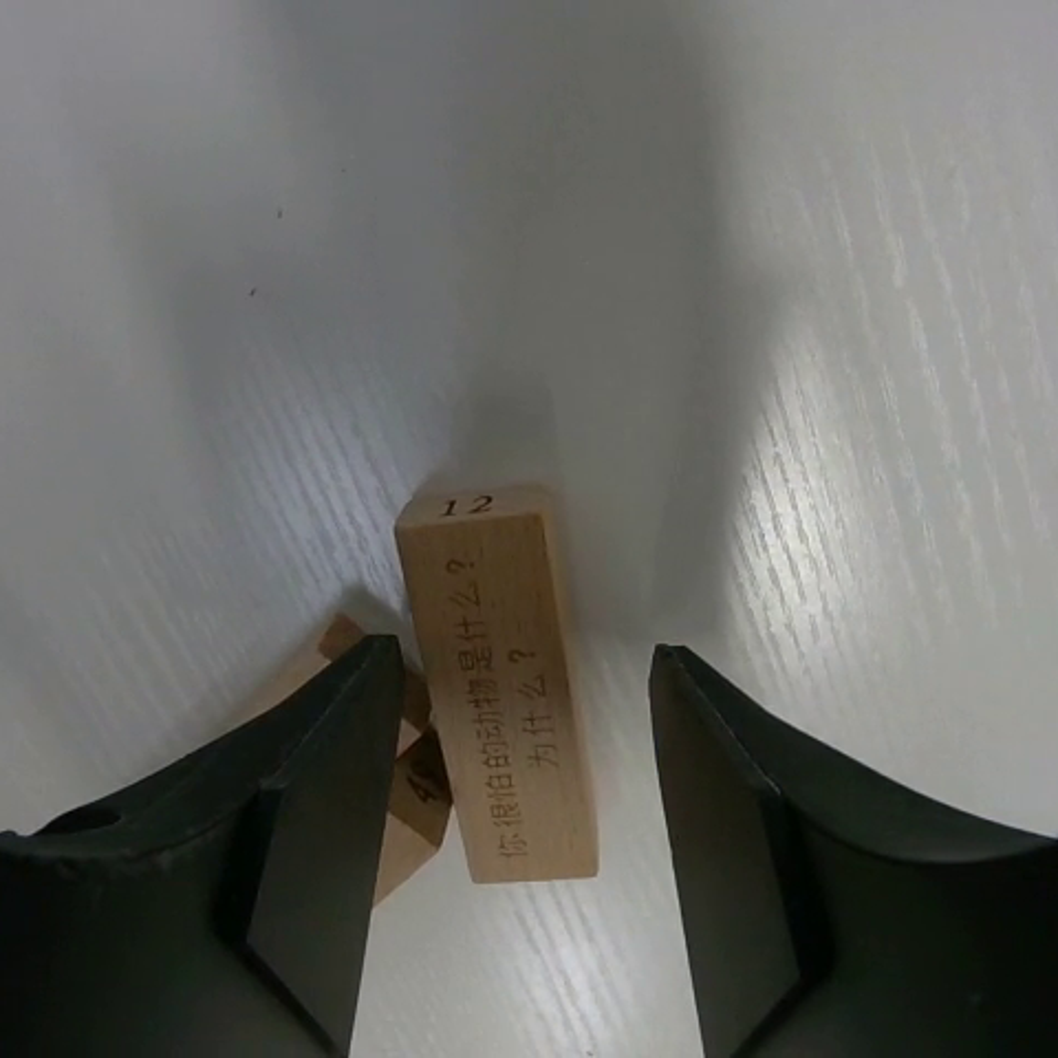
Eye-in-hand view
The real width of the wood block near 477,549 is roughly 2.4 centimetres.
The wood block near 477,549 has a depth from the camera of 13.9 centimetres.
